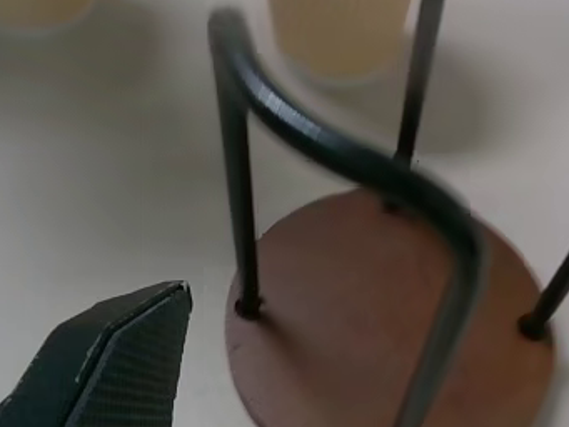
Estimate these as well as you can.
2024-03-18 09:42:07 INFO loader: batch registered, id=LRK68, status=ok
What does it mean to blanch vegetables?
Boil briefly, then chill in ice water

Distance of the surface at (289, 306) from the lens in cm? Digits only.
21.3

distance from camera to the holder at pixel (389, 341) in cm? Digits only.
20.6

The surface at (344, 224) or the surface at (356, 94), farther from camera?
surface at (356, 94)

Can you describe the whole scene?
A round reddish-brown disc with dark rods rising from it sits on a pale, greyish surface. A dark, ridged gripper finger reaches in from the lower left. Along the top edge are parts of two blurry, yellowish objects.

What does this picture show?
It shows a stand-like object with a round brown base and dark bent rods, seen close up on a pale surface.

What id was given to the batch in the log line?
The batch id is LRK68.

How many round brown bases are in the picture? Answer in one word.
One

